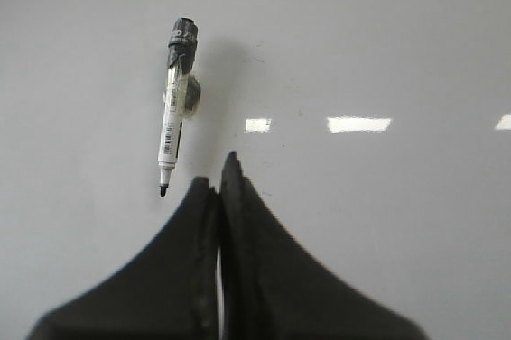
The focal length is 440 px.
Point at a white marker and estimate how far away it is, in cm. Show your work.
Position in the image: (175, 113)
Edge pixels: (176, 164), (189, 19)
Size in the image = sqrt((189 - 176)^2 + (164 - 19)^2) = 146 px
Actual size ≈ 10.9 cm
Distance from the camera = focal length * actual size / size in the image = 440 * 10.9 / 146 = 32.8 cm
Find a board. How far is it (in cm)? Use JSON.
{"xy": [385, 19], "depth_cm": 36.9}
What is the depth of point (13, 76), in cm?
35.7
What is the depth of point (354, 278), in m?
0.341
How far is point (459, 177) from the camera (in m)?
0.352
